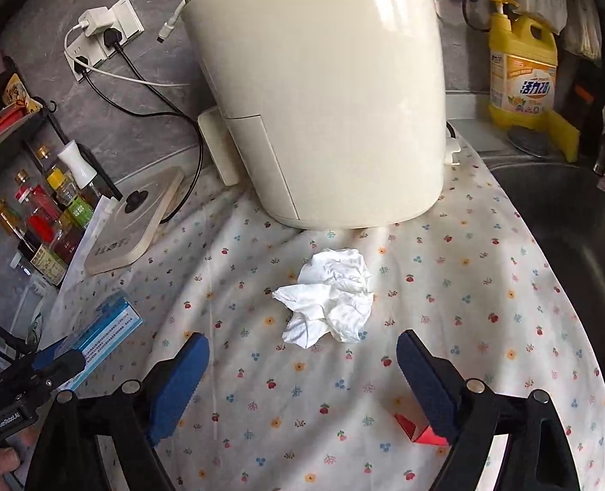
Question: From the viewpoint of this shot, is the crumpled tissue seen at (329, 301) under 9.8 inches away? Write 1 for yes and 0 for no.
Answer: 1

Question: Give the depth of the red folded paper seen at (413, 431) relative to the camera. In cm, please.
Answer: ~12.9 centimetres

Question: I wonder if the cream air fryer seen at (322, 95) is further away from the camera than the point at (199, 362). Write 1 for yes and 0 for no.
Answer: 1

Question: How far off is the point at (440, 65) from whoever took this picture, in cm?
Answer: ~14.8 centimetres

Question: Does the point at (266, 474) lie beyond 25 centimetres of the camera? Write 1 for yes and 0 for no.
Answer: 0

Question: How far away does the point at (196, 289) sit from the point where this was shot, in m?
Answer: ~0.256 metres

